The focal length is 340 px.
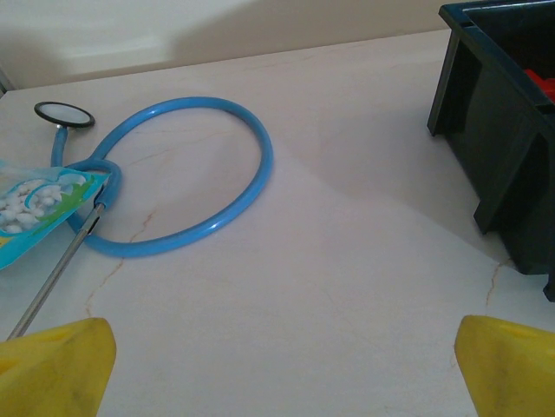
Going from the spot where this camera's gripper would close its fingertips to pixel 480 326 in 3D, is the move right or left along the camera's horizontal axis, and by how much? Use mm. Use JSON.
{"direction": "right", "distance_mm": 48}

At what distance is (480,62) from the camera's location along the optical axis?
18.9 centimetres

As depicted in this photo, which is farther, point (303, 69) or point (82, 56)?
point (82, 56)

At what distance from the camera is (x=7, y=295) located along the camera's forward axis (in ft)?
0.64

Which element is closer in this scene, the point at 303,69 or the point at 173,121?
the point at 173,121

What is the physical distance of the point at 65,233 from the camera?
0.22 m

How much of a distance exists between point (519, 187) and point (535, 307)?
5.8cm

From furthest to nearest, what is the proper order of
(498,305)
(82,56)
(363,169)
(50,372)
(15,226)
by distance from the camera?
1. (82,56)
2. (363,169)
3. (15,226)
4. (498,305)
5. (50,372)

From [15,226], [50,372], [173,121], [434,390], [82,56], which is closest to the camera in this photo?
[50,372]

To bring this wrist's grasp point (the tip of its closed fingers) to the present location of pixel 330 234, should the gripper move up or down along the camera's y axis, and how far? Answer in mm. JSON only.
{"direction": "up", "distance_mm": 19}

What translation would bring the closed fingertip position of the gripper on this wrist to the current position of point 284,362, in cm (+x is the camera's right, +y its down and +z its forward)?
(0.1, 3.6, 6.3)

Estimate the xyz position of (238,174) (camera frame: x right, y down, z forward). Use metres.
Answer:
(-0.028, -0.024, 0.247)

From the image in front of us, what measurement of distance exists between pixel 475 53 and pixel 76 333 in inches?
8.46

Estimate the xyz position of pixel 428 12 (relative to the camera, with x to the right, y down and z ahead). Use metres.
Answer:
(0.176, -0.227, 0.393)

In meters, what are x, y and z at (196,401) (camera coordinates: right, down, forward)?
(-0.036, 0.085, 0.149)

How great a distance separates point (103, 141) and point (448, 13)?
271mm

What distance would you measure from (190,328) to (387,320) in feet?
0.32

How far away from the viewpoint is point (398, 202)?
0.701 ft

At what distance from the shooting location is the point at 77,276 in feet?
0.66

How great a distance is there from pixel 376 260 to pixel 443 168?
9.0cm

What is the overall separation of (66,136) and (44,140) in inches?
1.37

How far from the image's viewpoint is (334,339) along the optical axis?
6.34 inches

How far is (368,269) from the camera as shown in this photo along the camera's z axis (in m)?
0.18

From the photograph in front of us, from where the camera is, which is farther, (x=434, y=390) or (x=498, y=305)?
(x=498, y=305)

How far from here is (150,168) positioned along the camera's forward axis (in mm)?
263

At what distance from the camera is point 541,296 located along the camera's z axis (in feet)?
0.54

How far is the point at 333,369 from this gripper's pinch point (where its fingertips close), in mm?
74
